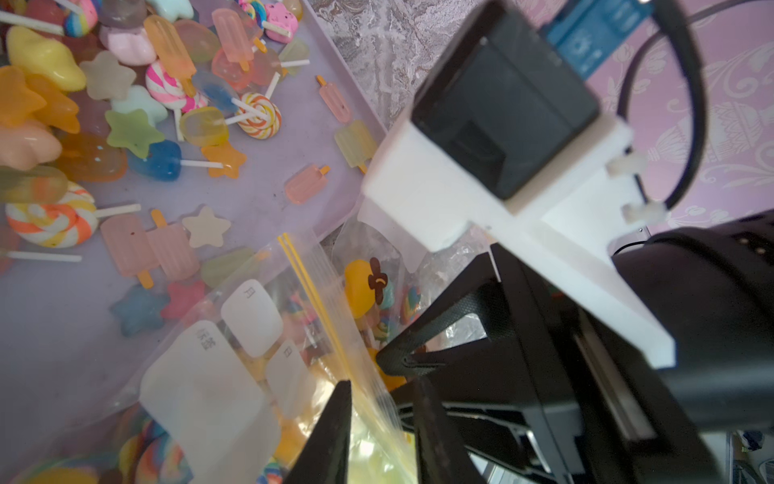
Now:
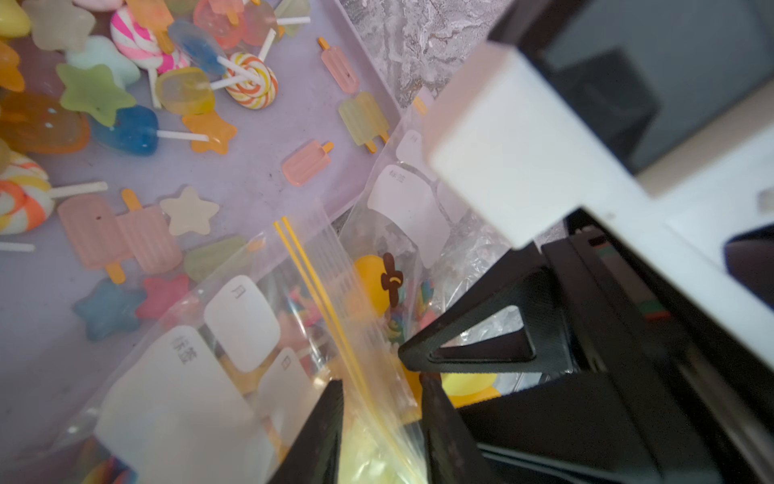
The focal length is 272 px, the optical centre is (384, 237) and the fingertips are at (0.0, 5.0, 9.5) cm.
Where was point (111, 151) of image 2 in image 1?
[143, 178]
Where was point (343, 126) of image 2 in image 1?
[338, 151]
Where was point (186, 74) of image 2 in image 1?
[205, 113]
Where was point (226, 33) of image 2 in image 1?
[238, 77]
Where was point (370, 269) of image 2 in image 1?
[359, 272]
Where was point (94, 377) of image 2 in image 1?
[127, 366]
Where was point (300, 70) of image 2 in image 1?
[301, 104]
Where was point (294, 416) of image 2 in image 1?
[295, 397]
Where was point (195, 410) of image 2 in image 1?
[215, 387]
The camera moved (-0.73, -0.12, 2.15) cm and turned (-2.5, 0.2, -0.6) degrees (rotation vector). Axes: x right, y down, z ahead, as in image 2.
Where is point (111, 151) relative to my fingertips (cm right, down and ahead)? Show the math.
Same point in image 1: (143, 178)
Lens distortion: small
Without the rotation = (143, 178) rotated by (2.5, -0.2, 0.6) degrees = (139, 163)
Disparity in x = 139 − 111 = 28 px
Pixels from centre = 139 − 384 = -245 px
Depth = (focal length × move right − pixels from centre × move ahead) / disparity = (272 × (-0.73) − (-245) × 2.15) / 28 = (-198.56 − (-526.75)) / 28 = 328.19 / 28 = 11.7 cm
Right of the camera ≈ -11.8 cm
Down from the camera ≈ -3.5 cm
Offset = (right, down, depth) − fingertips = (-11.8, -3.5, 11.7) − (0.0, 5.0, 9.5) = (-11.8, -8.5, 2.2) cm
Between the fingers? no
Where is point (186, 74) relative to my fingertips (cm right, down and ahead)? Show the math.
Same point in image 1: (205, 113)
Lens distortion: small
Without the rotation = (205, 113) rotated by (2.5, -0.2, 0.6) degrees = (201, 96)
Disparity in y = 96 − 74 = 22 px
Pixels from centre = 96 − 237 = -141 px
Depth = (focal length × move down − pixels from centre × move ahead) / disparity = (272 × (-0.12) − (-141) × 2.15) / 22 = (-32.64 − (-303.15)) / 22 = 270.51 / 22 = 12.3 cm
Right of the camera ≈ -9.0 cm
Down from the camera ≈ -6.9 cm
Offset = (right, down, depth) − fingertips = (-9.0, -6.9, 12.3) − (0.0, 5.0, 9.5) = (-9.0, -11.9, 2.8) cm
Between the fingers? no
